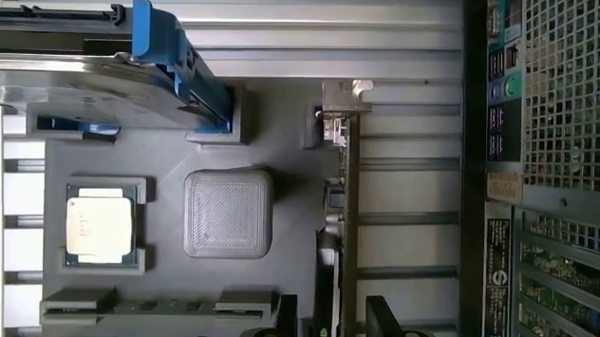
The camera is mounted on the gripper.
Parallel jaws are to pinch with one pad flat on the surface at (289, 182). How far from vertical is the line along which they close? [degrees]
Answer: 1 deg
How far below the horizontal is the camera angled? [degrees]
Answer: 88 deg
